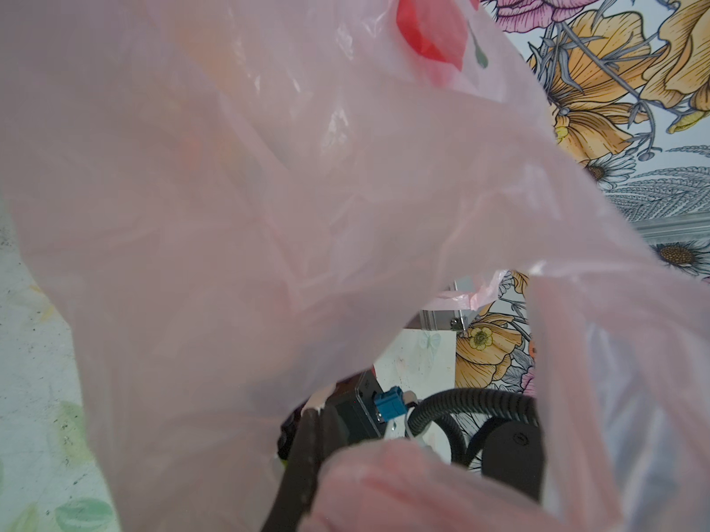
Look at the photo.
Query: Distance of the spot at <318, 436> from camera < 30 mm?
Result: no
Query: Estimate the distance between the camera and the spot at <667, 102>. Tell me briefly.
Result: I'd say 516 mm.
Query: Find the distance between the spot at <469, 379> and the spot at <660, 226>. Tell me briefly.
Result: My estimate is 541 mm.
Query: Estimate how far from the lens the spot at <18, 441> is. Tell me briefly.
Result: That's 162 mm.
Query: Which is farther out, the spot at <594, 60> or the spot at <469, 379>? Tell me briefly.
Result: the spot at <469, 379>
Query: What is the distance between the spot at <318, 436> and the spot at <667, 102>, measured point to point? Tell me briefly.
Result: approx 716 mm
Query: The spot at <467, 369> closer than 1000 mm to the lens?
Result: yes
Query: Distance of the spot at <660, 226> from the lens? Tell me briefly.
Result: Around 762 mm.
